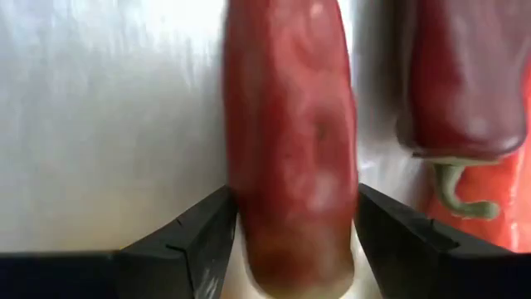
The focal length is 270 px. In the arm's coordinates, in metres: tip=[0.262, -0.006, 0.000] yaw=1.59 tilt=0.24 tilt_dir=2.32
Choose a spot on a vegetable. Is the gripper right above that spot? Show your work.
Vegetable: at (290, 110)
Spot straight below the gripper: (295, 197)
Error right in the image ≈ -0.008 m
Error up in the image ≈ 0.036 m
Image right, in the arm's axes = (cos(yaw), sin(yaw)) = (cos(1.59), sin(1.59)) = (-0.019, 1.000)
Image up, in the arm's axes = (-sin(yaw), cos(yaw)) = (-1.000, -0.019)
Move = error right * image right + error up * image up = -0.008 * (-0.019, 1.000) + 0.036 * (-1.000, -0.019) = (-0.036, -0.009) m
Target = tip + move = (0.262, -0.006) + (-0.036, -0.009) = (0.226, -0.015) m
Distance to move = sqrt((-0.036)^2 + (-0.009)^2) = 0.037 m
Lined up (within 0.02 m)? 0.037 >= 0.02, so no
